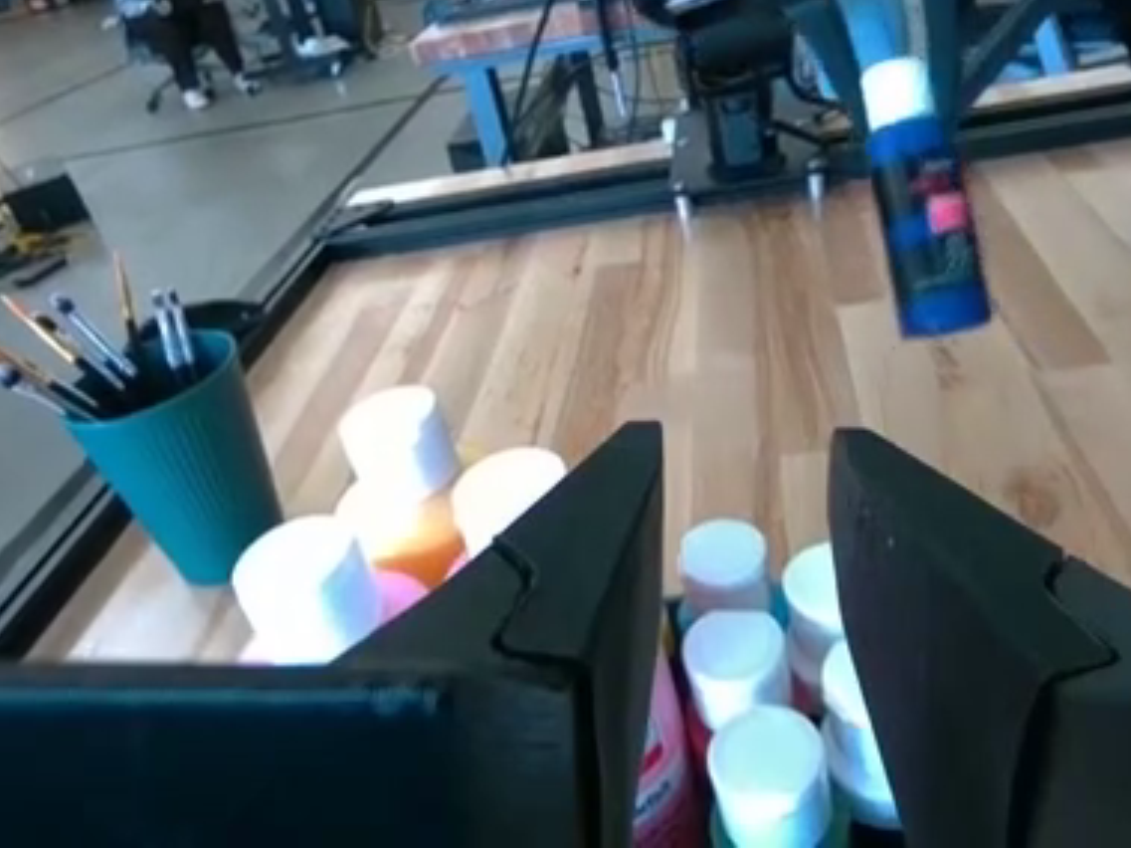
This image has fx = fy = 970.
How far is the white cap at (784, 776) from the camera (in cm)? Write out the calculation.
True span ≈ 2.5 cm
Edges: (713, 784), (826, 772)
Span in the image = √((826 − 713)² + (784 − 772)²) = 114 px
Depth = focal length × true span ÷ span in the image = 970 × 2.5 ÷ 114 = 21.3 cm
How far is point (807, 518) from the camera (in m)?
0.438
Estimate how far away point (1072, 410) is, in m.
0.469
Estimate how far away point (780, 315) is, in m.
0.610
